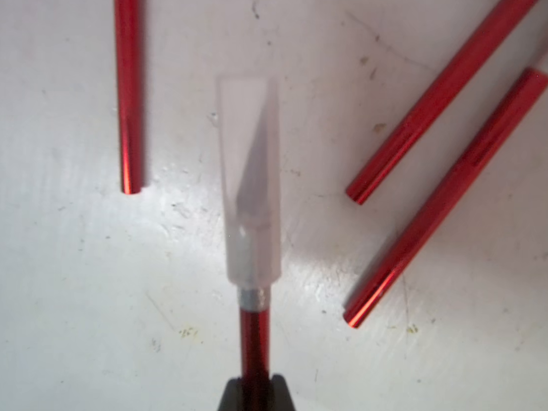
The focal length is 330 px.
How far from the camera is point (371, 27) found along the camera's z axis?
10.4 centimetres

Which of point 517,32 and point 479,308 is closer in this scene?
point 517,32

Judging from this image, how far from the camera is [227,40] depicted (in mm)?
110

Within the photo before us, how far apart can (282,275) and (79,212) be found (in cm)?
8.8

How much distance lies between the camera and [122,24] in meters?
0.110

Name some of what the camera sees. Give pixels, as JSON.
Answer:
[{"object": "held knife", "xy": [255, 336]}]

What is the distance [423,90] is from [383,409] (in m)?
0.124

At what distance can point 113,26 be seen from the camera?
11.3 centimetres

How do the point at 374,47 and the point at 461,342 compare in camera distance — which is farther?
the point at 461,342

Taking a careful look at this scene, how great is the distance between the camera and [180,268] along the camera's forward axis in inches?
5.46

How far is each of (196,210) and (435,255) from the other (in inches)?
3.58

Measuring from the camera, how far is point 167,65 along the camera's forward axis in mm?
115

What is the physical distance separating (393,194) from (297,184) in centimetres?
3.4

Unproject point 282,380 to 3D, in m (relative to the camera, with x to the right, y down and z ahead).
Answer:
(0.002, 0.044, 0.089)

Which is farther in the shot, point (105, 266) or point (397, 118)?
point (105, 266)

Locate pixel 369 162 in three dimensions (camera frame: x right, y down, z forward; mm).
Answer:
(32, -14, 116)

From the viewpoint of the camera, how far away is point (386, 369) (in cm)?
14.2

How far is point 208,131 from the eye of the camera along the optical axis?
12.0 cm
